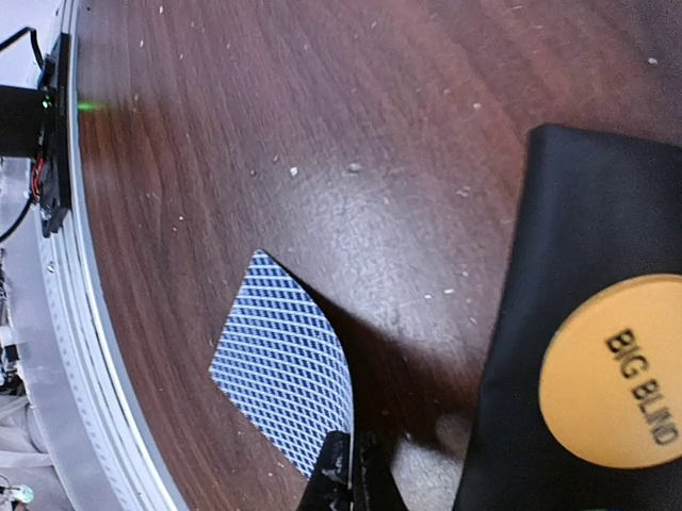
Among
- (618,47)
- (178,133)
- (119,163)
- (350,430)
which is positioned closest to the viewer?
(618,47)

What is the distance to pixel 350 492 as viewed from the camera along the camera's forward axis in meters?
0.067

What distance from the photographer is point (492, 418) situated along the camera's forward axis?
7.6cm

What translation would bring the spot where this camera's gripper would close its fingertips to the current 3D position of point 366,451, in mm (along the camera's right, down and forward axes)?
(3, -7, -15)

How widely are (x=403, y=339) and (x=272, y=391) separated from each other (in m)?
0.054

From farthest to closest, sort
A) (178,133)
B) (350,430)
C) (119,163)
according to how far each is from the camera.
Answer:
(119,163) > (178,133) > (350,430)

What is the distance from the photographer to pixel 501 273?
0.266 feet

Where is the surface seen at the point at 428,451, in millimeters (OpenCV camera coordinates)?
(24, 58, 93)

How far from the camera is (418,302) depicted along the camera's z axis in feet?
0.302

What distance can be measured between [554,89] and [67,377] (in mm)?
386

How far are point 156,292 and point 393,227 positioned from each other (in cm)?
12.1

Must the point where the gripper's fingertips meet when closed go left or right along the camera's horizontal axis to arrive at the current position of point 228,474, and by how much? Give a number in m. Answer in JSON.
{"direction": "left", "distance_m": 0.057}

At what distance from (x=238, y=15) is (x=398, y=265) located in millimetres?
116

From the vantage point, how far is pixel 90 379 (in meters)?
0.219

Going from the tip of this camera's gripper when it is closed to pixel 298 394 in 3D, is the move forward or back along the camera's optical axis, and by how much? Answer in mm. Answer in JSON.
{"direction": "forward", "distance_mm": 20}

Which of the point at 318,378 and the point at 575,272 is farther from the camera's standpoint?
the point at 318,378

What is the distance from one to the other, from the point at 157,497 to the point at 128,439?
4.7 cm

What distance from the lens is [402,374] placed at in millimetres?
96

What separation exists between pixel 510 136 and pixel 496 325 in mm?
44

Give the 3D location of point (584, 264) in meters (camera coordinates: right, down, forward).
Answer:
(0.046, 0.002, 0.059)

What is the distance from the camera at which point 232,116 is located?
0.397 ft

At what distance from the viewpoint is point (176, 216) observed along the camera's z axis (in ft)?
0.464

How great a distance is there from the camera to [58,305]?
24.2cm

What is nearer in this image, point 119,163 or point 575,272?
point 575,272

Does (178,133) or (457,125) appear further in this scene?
(178,133)

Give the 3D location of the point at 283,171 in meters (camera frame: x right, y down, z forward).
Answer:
(-0.020, -0.026, 0.111)

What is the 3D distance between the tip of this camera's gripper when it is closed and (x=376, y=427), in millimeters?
12
